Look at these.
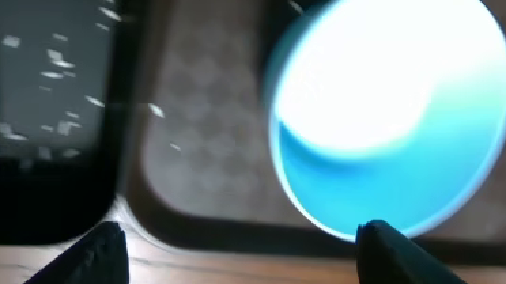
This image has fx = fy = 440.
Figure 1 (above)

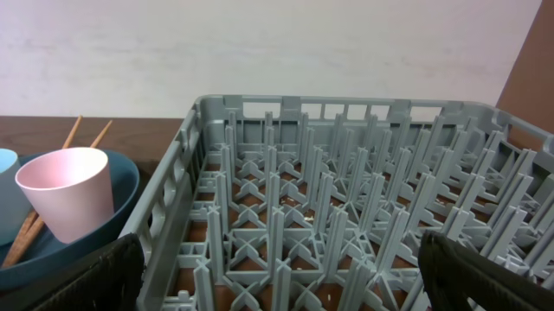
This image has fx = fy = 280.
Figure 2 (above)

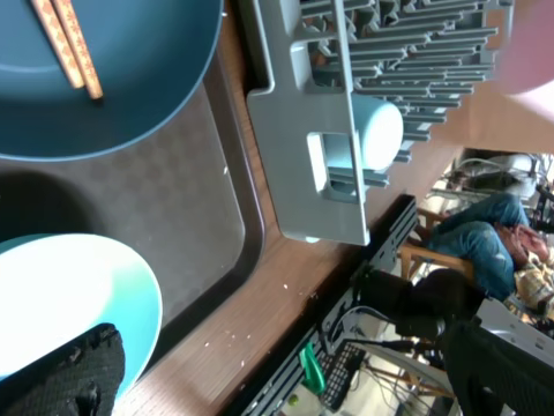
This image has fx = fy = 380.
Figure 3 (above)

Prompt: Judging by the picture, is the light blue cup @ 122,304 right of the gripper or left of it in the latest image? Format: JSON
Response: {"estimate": "left"}

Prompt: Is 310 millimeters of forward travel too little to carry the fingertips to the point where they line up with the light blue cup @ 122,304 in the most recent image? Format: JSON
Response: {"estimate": false}

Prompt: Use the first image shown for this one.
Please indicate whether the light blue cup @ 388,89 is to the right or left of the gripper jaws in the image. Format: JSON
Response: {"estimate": "right"}

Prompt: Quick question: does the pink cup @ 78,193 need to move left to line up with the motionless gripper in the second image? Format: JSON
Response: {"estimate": false}

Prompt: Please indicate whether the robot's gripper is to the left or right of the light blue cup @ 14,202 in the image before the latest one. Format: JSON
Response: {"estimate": "right"}

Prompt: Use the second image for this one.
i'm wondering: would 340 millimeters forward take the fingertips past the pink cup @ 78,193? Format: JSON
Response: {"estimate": true}

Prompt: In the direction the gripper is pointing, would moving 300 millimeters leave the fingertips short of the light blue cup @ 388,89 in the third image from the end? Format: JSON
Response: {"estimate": false}

